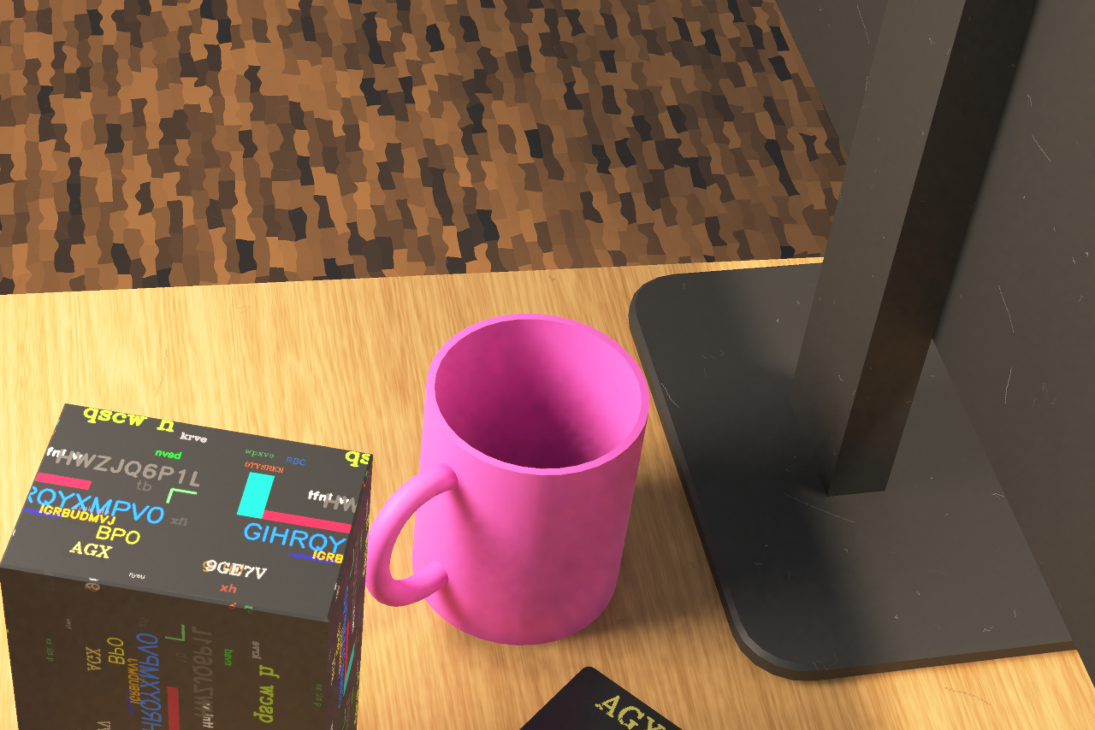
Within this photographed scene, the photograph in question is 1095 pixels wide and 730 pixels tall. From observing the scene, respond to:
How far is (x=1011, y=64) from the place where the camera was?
0.753m

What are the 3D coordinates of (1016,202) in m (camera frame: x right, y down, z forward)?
(0.161, -0.056, 0.765)

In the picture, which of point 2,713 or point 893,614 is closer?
point 2,713

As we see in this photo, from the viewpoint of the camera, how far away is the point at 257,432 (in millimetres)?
910

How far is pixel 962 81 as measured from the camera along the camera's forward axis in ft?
2.473

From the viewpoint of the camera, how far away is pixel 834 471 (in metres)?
0.891

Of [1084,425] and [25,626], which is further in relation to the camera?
[1084,425]

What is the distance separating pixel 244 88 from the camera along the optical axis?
2488mm

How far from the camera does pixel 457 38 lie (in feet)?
8.499

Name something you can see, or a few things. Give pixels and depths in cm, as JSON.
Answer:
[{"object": "mug", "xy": [511, 519], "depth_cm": 79.6}]

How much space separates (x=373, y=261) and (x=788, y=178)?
485 mm

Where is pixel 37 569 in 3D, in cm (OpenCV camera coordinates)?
(-14.4, 5.8, 63.1)

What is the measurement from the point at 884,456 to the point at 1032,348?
0.139 meters

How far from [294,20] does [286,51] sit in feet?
0.199

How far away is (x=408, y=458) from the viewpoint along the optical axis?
2.979ft

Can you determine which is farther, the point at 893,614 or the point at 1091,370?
the point at 893,614

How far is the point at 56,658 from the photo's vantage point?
658 millimetres

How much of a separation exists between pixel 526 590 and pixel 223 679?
19.0cm
